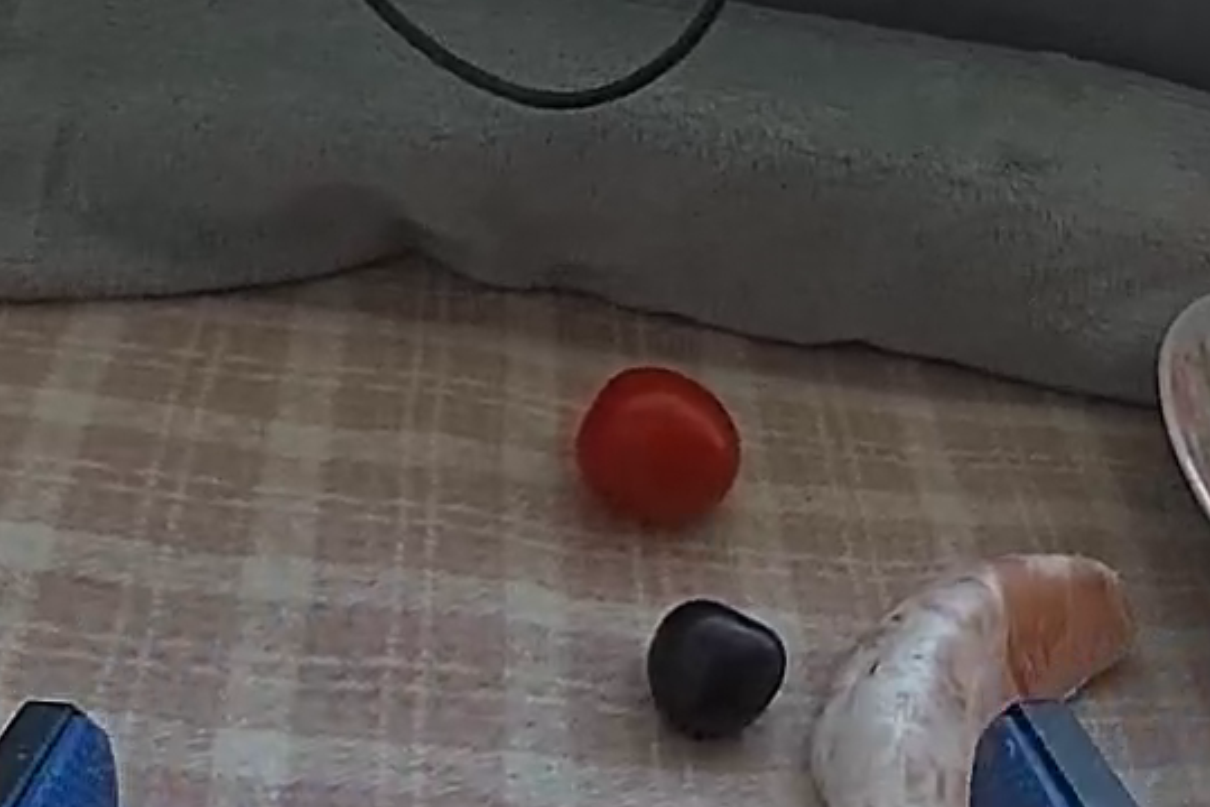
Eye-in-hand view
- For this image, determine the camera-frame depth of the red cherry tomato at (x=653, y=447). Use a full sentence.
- The z-distance from the camera to the red cherry tomato at (x=653, y=447) is 10.6 in.
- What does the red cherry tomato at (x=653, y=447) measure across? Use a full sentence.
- A gripper closing on the red cherry tomato at (x=653, y=447) needs an opening of about 1.3 in.
